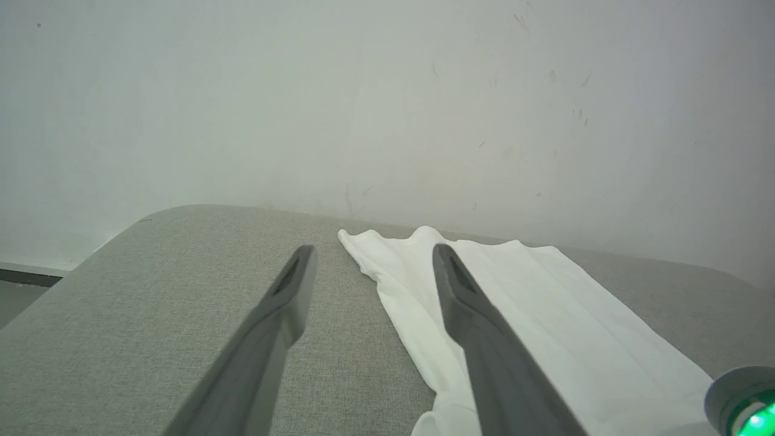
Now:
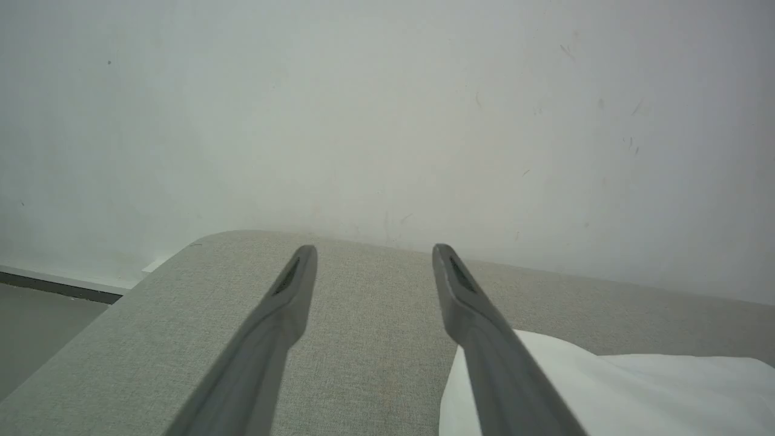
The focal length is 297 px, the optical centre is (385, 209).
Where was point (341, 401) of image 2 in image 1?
[292, 360]
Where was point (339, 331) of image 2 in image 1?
hidden
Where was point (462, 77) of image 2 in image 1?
[419, 46]
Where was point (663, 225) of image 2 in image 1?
[607, 193]
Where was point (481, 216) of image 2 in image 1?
[440, 187]
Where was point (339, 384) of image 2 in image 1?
[291, 345]
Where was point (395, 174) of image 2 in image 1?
[354, 146]
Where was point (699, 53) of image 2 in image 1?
[644, 27]
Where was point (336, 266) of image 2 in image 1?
[293, 237]
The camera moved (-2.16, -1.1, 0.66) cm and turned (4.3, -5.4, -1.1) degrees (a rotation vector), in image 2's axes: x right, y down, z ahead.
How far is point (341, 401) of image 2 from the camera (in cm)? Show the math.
In image 1: (292, 360)
Lens distortion: small
With the camera's turn undone = (292, 360) rotated by (-4.3, 5.4, 1.1) degrees = (316, 383)
Shift in x = 316 − 341 = -25 px
Pixels from centre = 316 − 385 = -69 px
Depth = (focal length × move right − pixels from centre × move ahead) / shift = (297 × (-2.16) − (-69) × 0.66) / (-25) = (-641.52 − (-45.54)) / (-25) = -595.98 / (-25) = 23.8 cm
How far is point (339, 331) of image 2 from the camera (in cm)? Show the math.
In image 1: hidden, so can't triangulate
Estimated depth ≈ 29.8 cm
